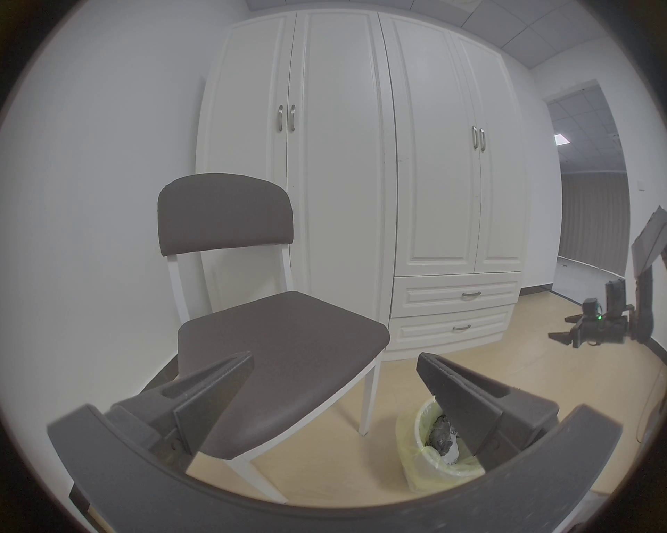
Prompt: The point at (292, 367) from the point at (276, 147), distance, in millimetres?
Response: About 683mm apart.

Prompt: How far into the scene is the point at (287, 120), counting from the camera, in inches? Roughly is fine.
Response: It's about 21in away.

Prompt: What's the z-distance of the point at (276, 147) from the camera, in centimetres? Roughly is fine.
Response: 56cm, roughly.

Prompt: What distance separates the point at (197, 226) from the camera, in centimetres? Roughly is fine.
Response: The point at (197, 226) sits about 37cm away.

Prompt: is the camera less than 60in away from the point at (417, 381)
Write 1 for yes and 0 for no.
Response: 1

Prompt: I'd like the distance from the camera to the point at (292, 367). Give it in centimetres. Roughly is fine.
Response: I'd say 25cm.

